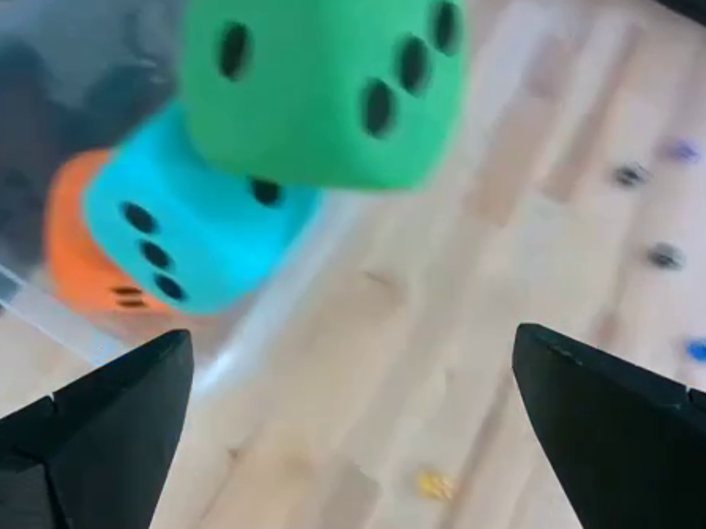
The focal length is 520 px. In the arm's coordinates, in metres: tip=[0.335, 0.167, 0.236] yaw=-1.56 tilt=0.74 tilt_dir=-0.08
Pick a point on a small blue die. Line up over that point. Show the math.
Small blue die: at (198, 226)
Where the gripper would land: (302, 435)
Offset right in the picture ~ -0.051 m
Offset up in the picture ~ 0.068 m
Picture right, in the arm's axes = (cos(yaw), sin(yaw)) = (cos(-1.56), sin(-1.56)) = (0.011, -1.000)
Picture up, in the arm's axes = (-sin(yaw), cos(yaw)) = (1.000, 0.011)
Move = offset right * picture right + offset up * picture up = -0.051 * (0.011, -1.000) + 0.068 * (1.000, 0.011) = (0.067, 0.052) m
Goal = tip + move = (0.335, 0.167) + (0.067, 0.052) = (0.402, 0.219) m
Length of the move = sqrt(0.067**2 + 0.052**2) = 0.085 m
Lined up before moving (within 0.02 m)? 0.085 >= 0.02, so no
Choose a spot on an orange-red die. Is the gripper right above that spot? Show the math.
Orange-red die: at (95, 288)
Where the gripper would land: (302, 435)
Offset right in the picture ~ -0.125 m
Offset up in the picture ~ 0.077 m
Picture right, in the arm's axes = (cos(yaw), sin(yaw)) = (cos(-1.56), sin(-1.56)) = (0.011, -1.000)
Picture up, in the arm's axes = (-sin(yaw), cos(yaw)) = (1.000, 0.011)
Move = offset right * picture right + offset up * picture up = -0.125 * (0.011, -1.000) + 0.077 * (1.000, 0.011) = (0.076, 0.126) m
Goal = tip + move = (0.335, 0.167) + (0.076, 0.126) = (0.411, 0.293) m
Length of the move = sqrt(0.076**2 + 0.126**2) = 0.147 m
Lined up (within 0.02 m)? 0.147 >= 0.02, so no
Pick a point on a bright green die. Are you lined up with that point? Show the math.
Bright green die: at (321, 82)
Where the gripper would land: (302, 435)
Offset right in the picture ~ -0.009 m (as if seen from straight overhead; perspective puts the point's pixel right of the landing spot)
Offset up in the picture ~ 0.077 m
Picture right, in the arm's axes = (cos(yaw), sin(yaw)) = (cos(-1.56), sin(-1.56)) = (0.011, -1.000)
Picture up, in the arm's axes = (-sin(yaw), cos(yaw)) = (1.000, 0.011)
Move = offset right * picture right + offset up * picture up = -0.009 * (0.011, -1.000) + 0.077 * (1.000, 0.011) = (0.077, 0.010) m
Goal = tip + move = (0.335, 0.167) + (0.077, 0.010) = (0.412, 0.177) m
Length of the move = sqrt(0.077**2 + 0.010**2) = 0.078 m
Lined up (within 0.02 m)? 0.078 >= 0.02, so no
